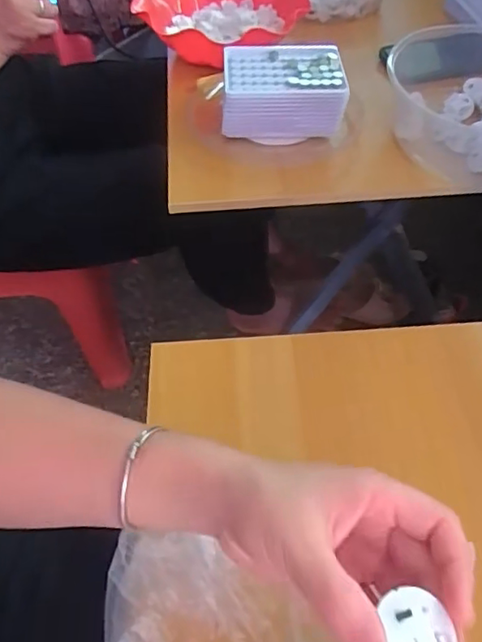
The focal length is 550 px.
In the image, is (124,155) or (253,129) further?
(124,155)

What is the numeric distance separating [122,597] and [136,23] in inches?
52.86

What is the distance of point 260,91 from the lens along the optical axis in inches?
22.56

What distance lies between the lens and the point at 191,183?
57.6cm

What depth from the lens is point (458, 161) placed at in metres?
0.604

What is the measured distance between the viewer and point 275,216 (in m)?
1.083

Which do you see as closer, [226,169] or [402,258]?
[226,169]

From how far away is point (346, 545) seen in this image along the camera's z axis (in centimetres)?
27.9

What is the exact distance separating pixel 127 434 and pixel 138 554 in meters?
0.096

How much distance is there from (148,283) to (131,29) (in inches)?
26.71

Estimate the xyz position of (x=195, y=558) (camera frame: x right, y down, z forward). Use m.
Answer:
(-0.027, 0.145, 0.358)

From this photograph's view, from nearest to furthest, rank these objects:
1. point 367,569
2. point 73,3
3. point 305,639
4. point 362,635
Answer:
point 362,635, point 367,569, point 305,639, point 73,3

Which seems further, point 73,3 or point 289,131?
point 73,3

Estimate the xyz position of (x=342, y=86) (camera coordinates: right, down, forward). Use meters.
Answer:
(0.109, -0.253, 0.563)

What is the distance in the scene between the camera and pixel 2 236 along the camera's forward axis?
74.0 centimetres

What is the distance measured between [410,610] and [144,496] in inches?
5.66

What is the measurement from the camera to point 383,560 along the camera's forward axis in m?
0.275

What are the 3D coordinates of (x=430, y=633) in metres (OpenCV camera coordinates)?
(0.077, 0.125, 0.233)

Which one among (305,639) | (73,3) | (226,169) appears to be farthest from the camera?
(73,3)

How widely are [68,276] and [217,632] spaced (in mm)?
698

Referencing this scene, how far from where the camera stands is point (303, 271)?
3.745ft

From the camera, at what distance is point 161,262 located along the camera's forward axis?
1131 mm

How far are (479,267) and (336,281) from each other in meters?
0.435
